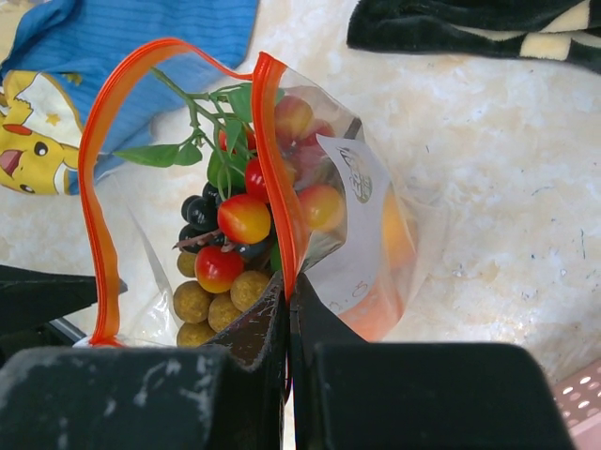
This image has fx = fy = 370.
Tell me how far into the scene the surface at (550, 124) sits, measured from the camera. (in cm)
Somewhere near 31.9 centimetres.

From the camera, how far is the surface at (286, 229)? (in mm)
119 millimetres or so.

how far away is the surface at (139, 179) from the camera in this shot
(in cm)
Looks like 45.0 centimetres.

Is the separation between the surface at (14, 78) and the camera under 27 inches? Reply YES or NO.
YES

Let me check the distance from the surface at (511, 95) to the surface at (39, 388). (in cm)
It's about 39.1 centimetres.

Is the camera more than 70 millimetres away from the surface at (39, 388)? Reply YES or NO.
NO

